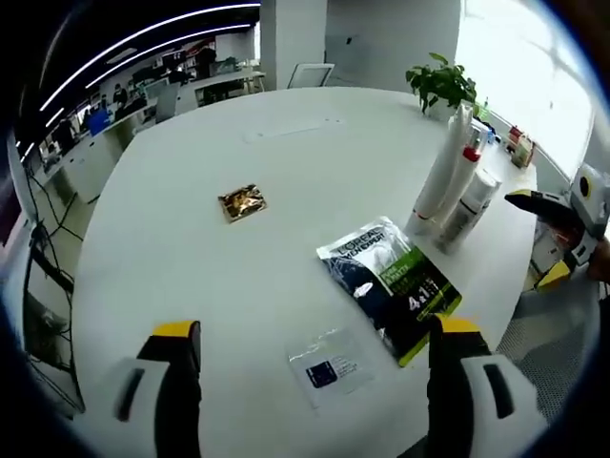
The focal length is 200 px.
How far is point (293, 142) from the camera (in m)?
0.418
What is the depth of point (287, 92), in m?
0.817
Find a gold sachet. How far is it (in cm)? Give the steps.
Position in the image: (240, 201)
Endpoints: (223, 210), (261, 194)
Span in the image = sqrt((261 - 223)**2 + (210 - 194)**2) = 41 px
Real span ~ 6.2 cm
Depth = focal length * real span / span in the image = 200 * 6.2 / 41 = 30.2 cm
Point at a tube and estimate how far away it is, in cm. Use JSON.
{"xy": [440, 176], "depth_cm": 18.2}
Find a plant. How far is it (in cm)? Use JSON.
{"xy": [438, 86], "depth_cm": 55.6}
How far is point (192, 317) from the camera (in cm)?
17.5
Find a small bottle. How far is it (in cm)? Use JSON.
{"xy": [472, 205], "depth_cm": 16.9}
